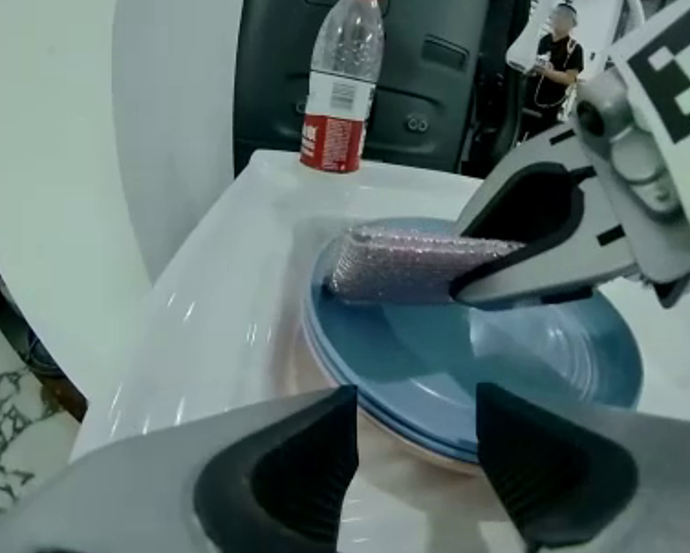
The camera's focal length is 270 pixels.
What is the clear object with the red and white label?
It is a plastic bottle.
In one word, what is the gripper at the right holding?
Sponge
What's the distance from my viewpoint to the point at (665, 182)?
5.3 centimetres
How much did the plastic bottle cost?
The photo doesn't show what the bottle cost, so I can't tell.
How far does the camera sit from the blue plate @ (555, 361)?
12.9 centimetres
